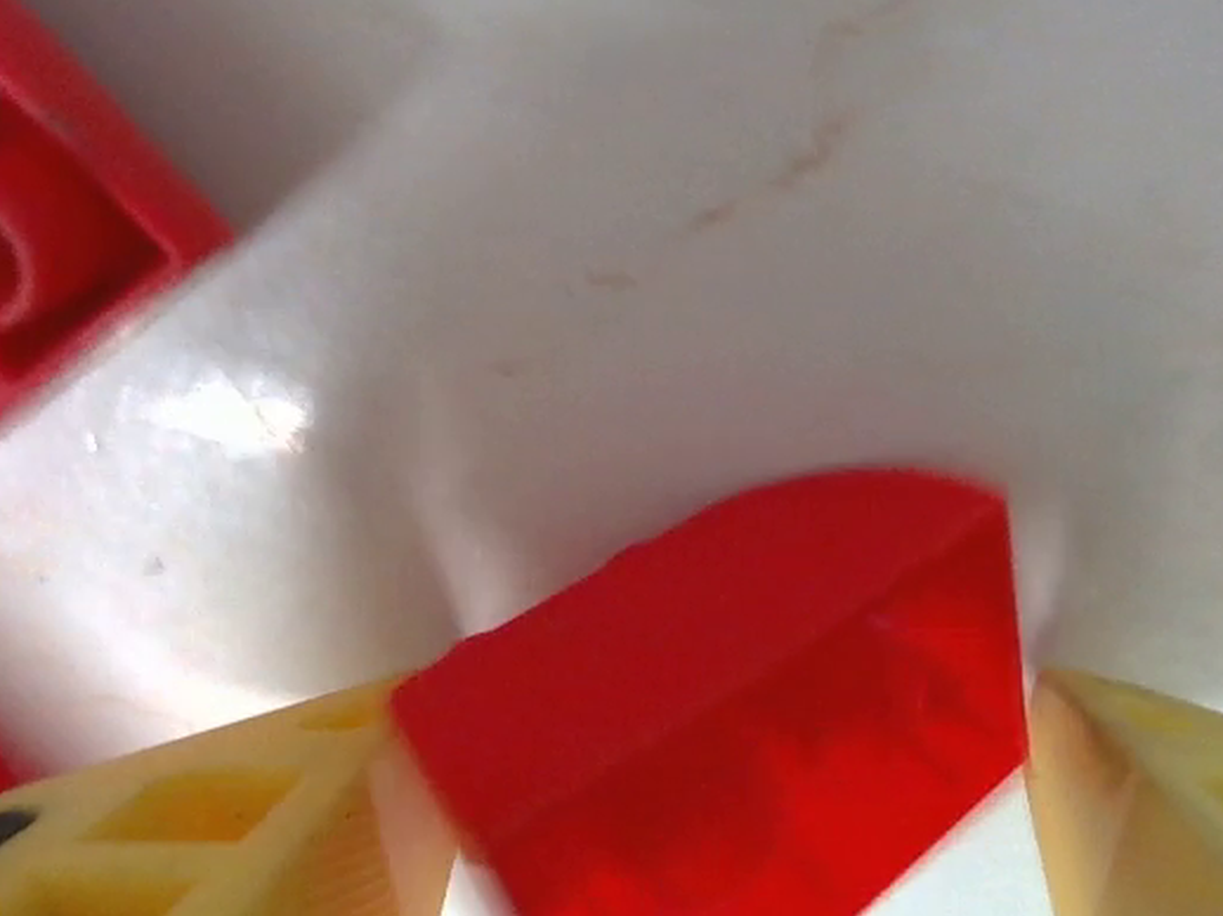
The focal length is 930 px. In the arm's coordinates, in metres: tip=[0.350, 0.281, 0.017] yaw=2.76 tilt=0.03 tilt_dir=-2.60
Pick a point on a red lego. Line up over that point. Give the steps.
Red lego: pixel (740, 626)
Going straight down, the gripper lands at: (747, 718)
Offset right in the image ≈ -0.001 m
Offset up in the image ≈ 0.021 m
Image right, in the arm's axes = (cos(yaw), sin(yaw)) = (cos(2.76), sin(2.76)) = (-0.928, 0.372)
Image up, in the arm's axes = (-sin(yaw), cos(yaw)) = (-0.372, -0.928)
Move = offset right × image right + offset up × image up = -0.001 × (-0.928, 0.372) + 0.021 × (-0.372, -0.928) = (-0.007, -0.020) m
Target = tip + move = (0.350, 0.281) + (-0.007, -0.020) = (0.343, 0.261) m
Distance to move = √((-0.007)² + (-0.020)²) = 0.021 m
Lined up before moving (within 0.02 m)? 0.021 ≥ 0.02, so no
